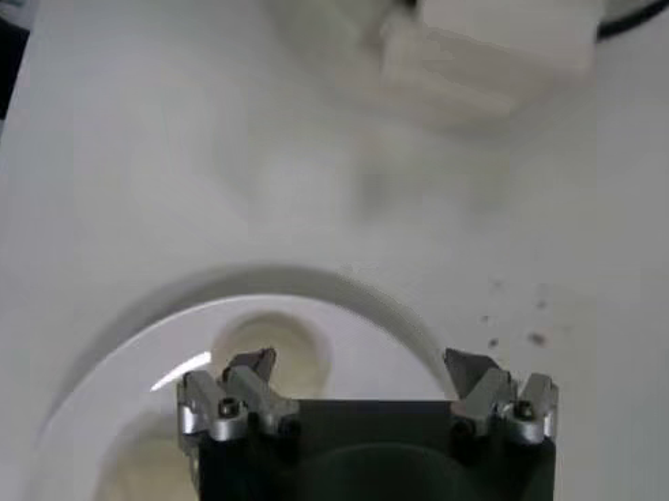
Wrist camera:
Straight-line distance, the point at <25, 108> to the plate at <143, 368>: 7.9 in.
Going straight from the point at <632, 232> to the point at <552, 247> covers 2.9 in.
The distance from the camera to the plate at <143, 368> is 11.6 in.
The photo places the point at <457, 424> at a depth of 5.9 in.
Seen from the camera, the point at <93, 98> lies at a depth of 12.6 in.
The point at <113, 403> has a depth from the camera of 11.5 in.
